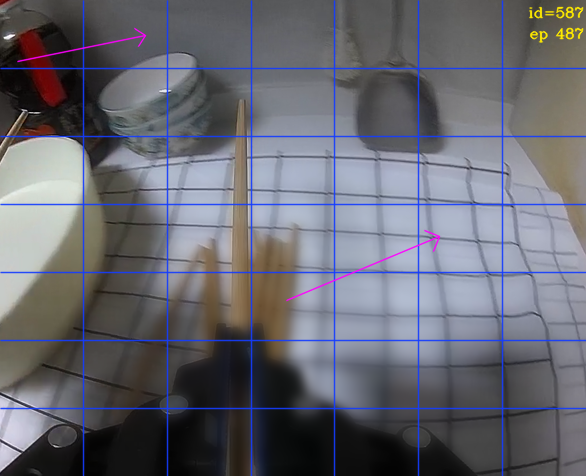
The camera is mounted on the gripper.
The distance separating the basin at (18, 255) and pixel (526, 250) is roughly 49.6 centimetres.
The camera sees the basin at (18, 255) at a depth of 27.0 centimetres.
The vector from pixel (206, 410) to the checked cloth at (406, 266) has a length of 23.4 centimetres.
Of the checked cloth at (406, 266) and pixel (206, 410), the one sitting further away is the checked cloth at (406, 266).
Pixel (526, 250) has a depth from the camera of 28.5 centimetres.
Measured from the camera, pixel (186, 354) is 23.5 centimetres away.
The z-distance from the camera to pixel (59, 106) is 32.0 centimetres.
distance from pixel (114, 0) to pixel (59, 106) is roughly 14.9 centimetres
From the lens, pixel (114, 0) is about 31.3 centimetres away.
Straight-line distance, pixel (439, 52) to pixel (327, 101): 16.2 centimetres.
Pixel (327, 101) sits 42.2 centimetres from the camera.
